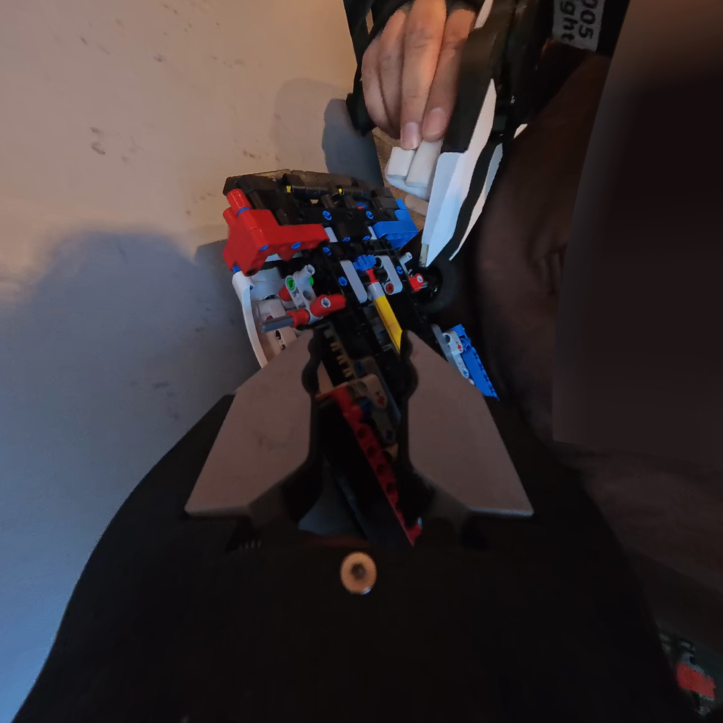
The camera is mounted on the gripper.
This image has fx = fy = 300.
How far apart are the point at (176, 391) and the point at (307, 84) in real space, point to point?
1) 12.4 centimeters
2) 25.5 centimeters
3) 6.1 centimeters
4) 3.0 centimeters
-> 2
How far into the scene is the point at (72, 540), counting from the camera?
1) 45.0 centimeters
2) 10.4 centimeters
3) 21.7 centimeters
-> 2
The point at (89, 432) and the point at (360, 199): which of them is farther from the lens?
1) the point at (89, 432)
2) the point at (360, 199)
-> 2
I need to know: is the point at (246, 334) over 12 centimeters from the camera?
1) Yes
2) No
-> 1
Give me the direct distance from the point at (198, 353) to the point at (89, 432).
1) 4.9 centimeters
2) 9.0 centimeters
-> 1
Tell me the distance from the viewpoint to the point at (307, 84).
1) 23.7 centimeters
2) 6.0 centimeters
3) 47.1 centimeters
4) 12.0 centimeters
-> 1
